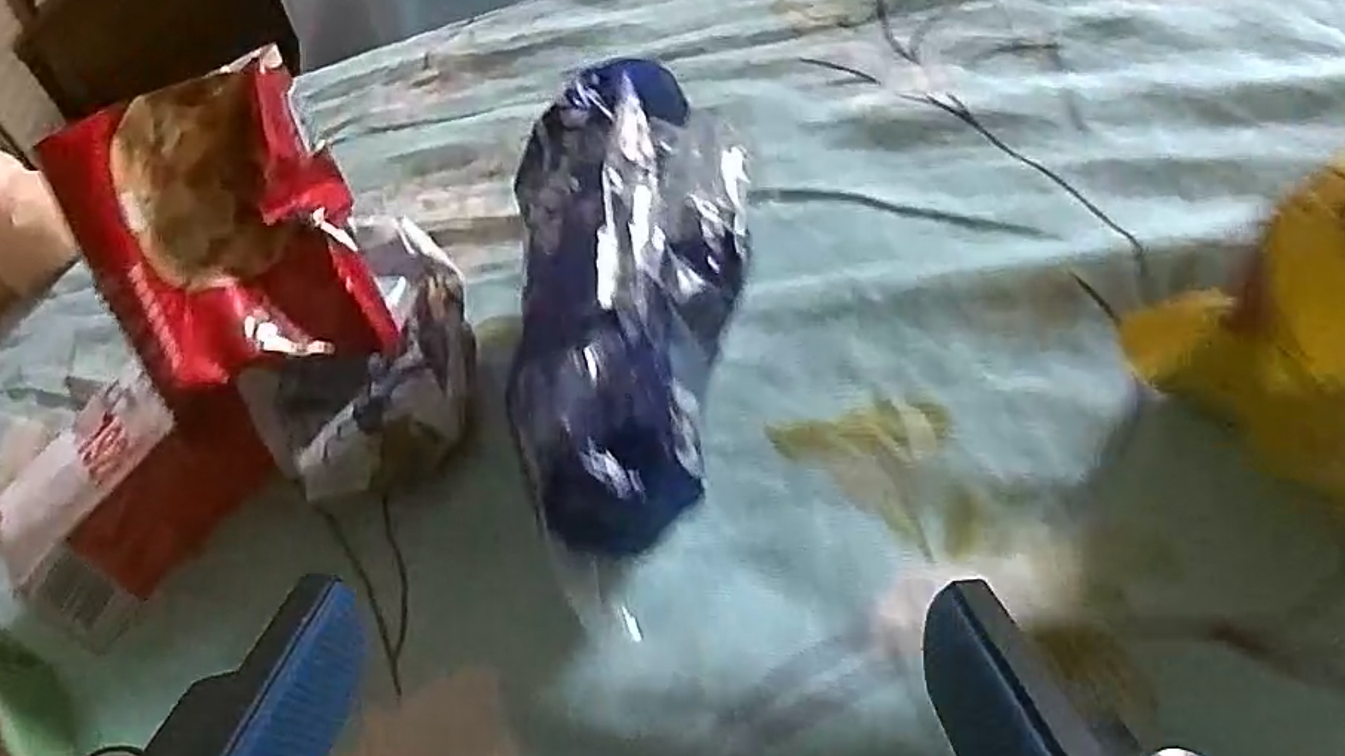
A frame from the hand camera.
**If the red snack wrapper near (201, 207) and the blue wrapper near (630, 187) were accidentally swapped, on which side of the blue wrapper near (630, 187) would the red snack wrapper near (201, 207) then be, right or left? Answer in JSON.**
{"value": "right"}

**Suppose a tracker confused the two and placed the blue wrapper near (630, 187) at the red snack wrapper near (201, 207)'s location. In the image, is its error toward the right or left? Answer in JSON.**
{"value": "left"}

